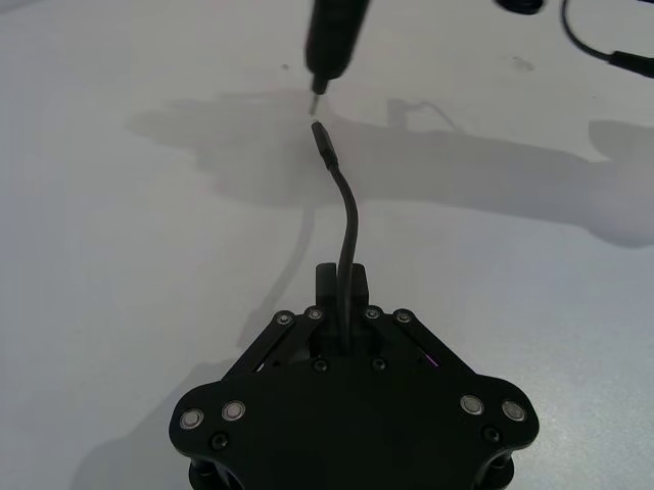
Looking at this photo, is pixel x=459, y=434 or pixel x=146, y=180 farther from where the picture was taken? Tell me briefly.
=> The more distant is pixel x=146, y=180.
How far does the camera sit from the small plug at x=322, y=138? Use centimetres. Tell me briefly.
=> I'd say 25.7 cm.
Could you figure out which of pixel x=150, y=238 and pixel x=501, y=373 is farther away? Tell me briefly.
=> Pixel x=150, y=238 is the farther one.
